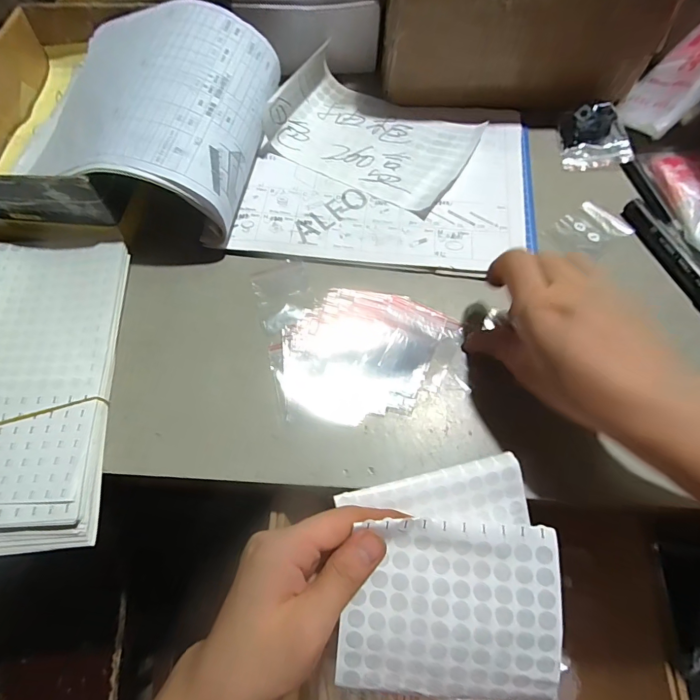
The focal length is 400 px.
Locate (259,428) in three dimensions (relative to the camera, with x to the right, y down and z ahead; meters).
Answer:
(-0.070, 0.061, 0.299)

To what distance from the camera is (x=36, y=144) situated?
0.397 metres

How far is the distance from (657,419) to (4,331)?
45.8 centimetres

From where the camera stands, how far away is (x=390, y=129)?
0.449 m

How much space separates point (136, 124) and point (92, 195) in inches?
2.66

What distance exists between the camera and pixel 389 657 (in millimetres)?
228

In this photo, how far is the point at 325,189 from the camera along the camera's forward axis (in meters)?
0.407

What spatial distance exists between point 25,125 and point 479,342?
523 mm

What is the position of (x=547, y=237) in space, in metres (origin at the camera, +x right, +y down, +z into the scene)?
(0.172, -0.098, 0.386)

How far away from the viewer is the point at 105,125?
1.069 feet

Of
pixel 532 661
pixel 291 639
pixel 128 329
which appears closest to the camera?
pixel 291 639

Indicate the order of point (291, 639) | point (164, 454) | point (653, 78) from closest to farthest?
point (291, 639) < point (164, 454) < point (653, 78)

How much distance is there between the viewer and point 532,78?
1.462ft

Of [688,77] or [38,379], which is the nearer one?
[38,379]

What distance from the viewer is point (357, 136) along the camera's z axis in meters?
0.443

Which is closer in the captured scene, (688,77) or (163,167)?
(163,167)

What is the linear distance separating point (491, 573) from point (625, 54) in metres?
0.482

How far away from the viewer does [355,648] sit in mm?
228

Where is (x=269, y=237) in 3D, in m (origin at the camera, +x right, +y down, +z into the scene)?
(-0.077, -0.103, 0.375)

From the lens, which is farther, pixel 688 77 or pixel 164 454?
pixel 688 77

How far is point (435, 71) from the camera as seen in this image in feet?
1.441

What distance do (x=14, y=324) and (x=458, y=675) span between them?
1.342 ft

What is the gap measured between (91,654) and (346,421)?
48.9cm
